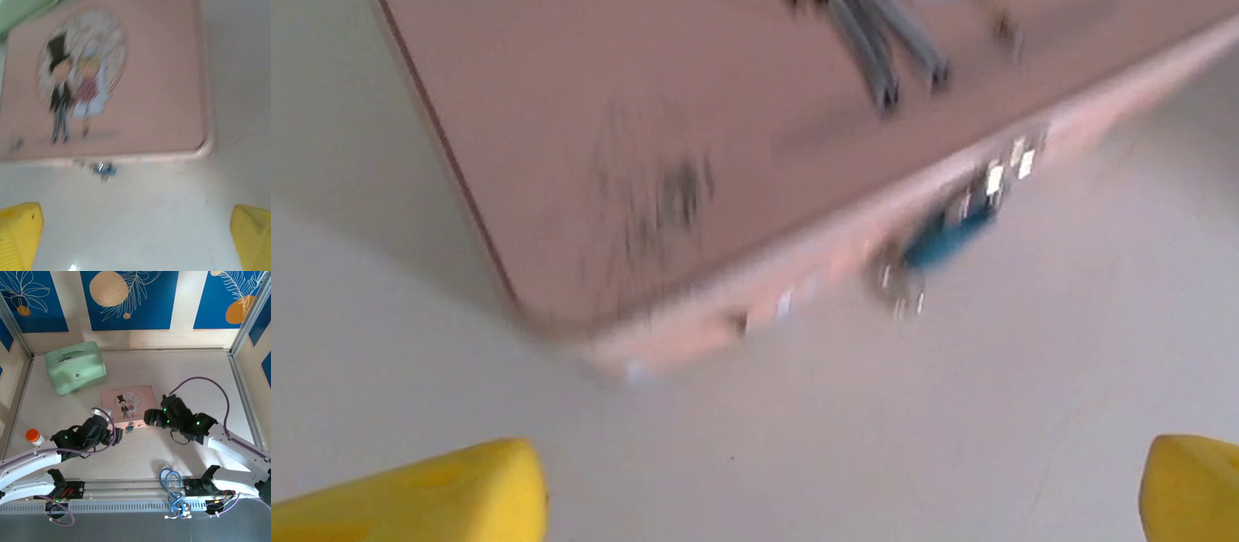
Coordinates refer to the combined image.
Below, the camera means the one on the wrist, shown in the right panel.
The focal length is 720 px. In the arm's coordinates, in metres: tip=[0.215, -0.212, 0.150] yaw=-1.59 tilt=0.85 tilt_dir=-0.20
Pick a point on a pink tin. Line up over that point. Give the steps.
Pink tin: pixel (612, 13)
Where the gripper would land: (755, 485)
Offset right in the image ≈ -0.043 m
Offset up in the image ≈ 0.102 m
Image right, in the arm's axes = (cos(yaw), sin(yaw)) = (cos(-1.59), sin(-1.59)) = (-0.019, -1.000)
Image up, in the arm's axes = (-sin(yaw), cos(yaw)) = (1.000, -0.019)
Move = offset right × image right + offset up × image up = -0.043 × (-0.019, -1.000) + 0.102 × (1.000, -0.019) = (0.103, 0.041) m
New position = tip + move = (0.215, -0.212) + (0.103, 0.041) = (0.318, -0.171) m
Distance to move = √(0.103² + 0.041²) = 0.111 m
Already lined up (within 0.02 m)? 0.111 ≥ 0.02, so no
